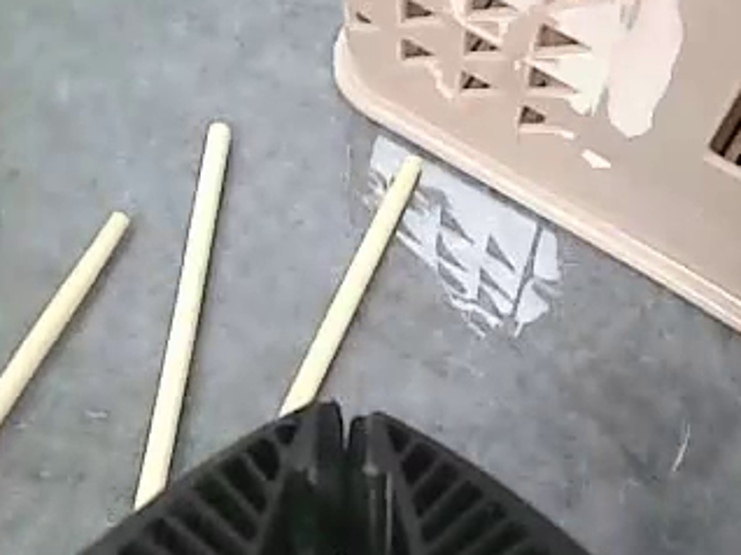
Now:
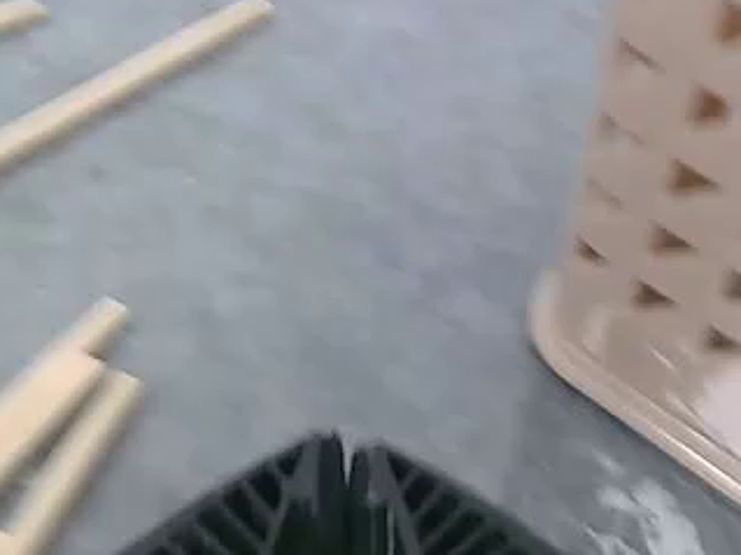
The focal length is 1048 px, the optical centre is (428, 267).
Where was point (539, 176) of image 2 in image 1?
out of view
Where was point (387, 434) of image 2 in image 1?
[225, 187]
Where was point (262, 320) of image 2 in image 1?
[100, 103]
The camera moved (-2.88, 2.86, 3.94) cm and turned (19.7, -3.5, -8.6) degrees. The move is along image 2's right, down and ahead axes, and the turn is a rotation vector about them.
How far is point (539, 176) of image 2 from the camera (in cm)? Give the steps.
Same point in image 1: out of view, so can't triangulate
Depth ~ 25.9 cm
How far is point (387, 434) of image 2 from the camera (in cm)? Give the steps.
Same point in image 1: (225, 187)
Lens distortion: small
With the camera's turn undone = (225, 187) rotated by (-19.7, 3.5, 8.6) degrees = (273, 526)
Disparity in x = 273 - 387 = -114 px
Pixels from centre = 273 - 428 = -155 px
Depth = (focal length * move right - pixels from centre * move ahead) / disparity = (1048 * (-2.88) - (-155) * 3.94) / (-114) = (-3018.24 - (-610.7)) / (-114) = -2407.54 / (-114) = 21.1 cm
